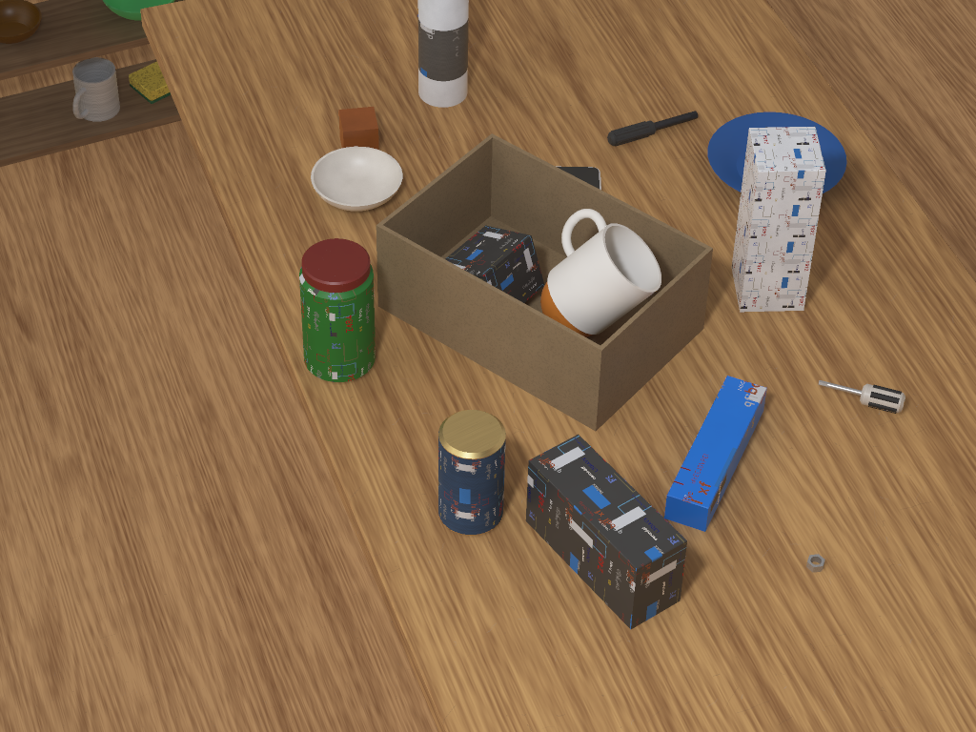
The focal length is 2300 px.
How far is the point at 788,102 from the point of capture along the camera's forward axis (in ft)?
9.220

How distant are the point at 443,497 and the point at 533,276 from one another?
1.112ft

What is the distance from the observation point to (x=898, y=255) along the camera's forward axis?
2.617 meters

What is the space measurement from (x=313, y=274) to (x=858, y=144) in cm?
75.8

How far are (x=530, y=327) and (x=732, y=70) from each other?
0.628 meters

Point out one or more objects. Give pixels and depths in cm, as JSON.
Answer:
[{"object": "screwdriver", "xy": [874, 396], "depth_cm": 242.9}, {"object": "can", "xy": [471, 472], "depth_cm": 223.9}]

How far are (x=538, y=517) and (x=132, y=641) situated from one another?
1.144 metres

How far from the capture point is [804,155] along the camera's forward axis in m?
2.421

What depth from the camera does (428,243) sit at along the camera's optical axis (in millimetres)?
2559

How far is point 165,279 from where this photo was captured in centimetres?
379.5

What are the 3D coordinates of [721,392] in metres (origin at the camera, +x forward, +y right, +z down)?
(2.408, 0.244, 0.027)

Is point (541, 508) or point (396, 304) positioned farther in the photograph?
point (396, 304)

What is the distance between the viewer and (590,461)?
2.259m

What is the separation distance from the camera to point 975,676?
2.197 m

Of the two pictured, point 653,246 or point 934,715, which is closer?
point 934,715

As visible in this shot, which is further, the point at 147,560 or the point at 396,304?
the point at 147,560

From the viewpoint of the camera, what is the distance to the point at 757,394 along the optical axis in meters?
2.406

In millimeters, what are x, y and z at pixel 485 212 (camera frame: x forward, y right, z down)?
(2634, -3, -177)
